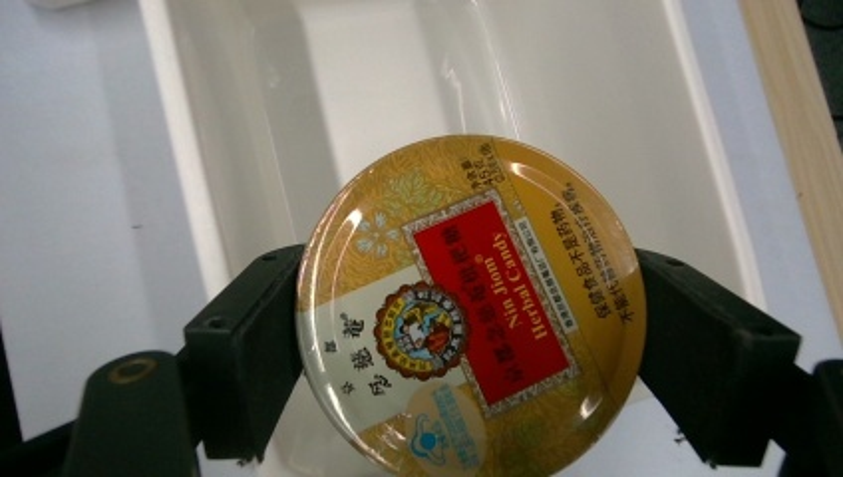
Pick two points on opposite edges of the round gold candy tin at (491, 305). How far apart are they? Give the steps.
Physical span: about 6.5 cm
Endpoints: (299, 305), (643, 305)
Span in the image = 643 - 299 = 344 px
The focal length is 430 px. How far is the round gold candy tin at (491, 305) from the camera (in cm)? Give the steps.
Depth = focal length * physical span / span in the image = 430 * 6.5 / 344 = 8.1 cm
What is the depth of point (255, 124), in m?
0.25
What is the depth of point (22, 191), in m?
0.23
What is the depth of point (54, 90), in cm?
23.6
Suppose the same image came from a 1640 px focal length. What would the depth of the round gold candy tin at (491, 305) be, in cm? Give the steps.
Depth = focal length * physical span / span in the image = 1640 * 6.5 / 344 = 31.0 cm
